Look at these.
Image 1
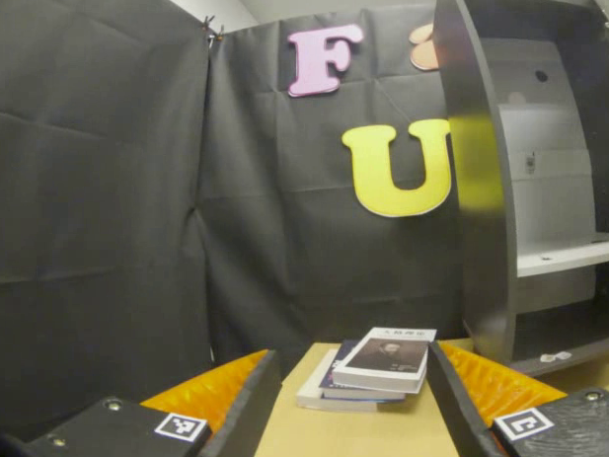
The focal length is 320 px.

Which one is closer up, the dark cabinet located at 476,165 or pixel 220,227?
dark cabinet located at 476,165
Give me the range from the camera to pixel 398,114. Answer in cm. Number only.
90.5
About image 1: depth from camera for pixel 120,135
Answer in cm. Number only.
74.1
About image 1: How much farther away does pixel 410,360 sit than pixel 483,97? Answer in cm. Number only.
16.3
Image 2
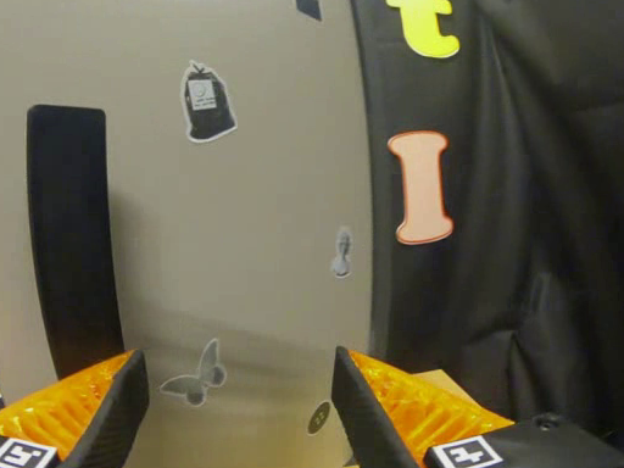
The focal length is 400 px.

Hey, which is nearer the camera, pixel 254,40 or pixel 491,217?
pixel 254,40
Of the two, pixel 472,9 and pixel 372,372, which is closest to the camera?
pixel 372,372
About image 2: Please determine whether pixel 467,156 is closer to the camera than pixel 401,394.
No.
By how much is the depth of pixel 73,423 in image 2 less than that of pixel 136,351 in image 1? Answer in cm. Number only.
62.7
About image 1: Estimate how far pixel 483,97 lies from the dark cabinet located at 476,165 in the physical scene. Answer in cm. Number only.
16.4
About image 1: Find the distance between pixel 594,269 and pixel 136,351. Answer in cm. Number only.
122.3
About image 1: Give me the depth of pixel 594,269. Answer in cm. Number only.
54.3
